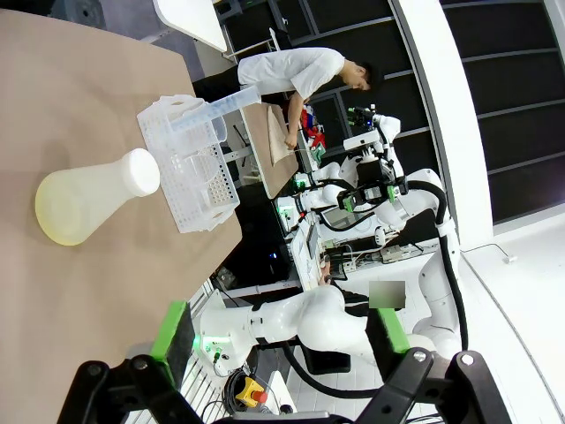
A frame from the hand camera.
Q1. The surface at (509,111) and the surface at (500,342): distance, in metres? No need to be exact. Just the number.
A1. 3.4

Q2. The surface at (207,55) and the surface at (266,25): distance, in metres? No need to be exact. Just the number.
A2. 1.6

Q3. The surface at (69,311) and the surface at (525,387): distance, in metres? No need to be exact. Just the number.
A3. 2.9

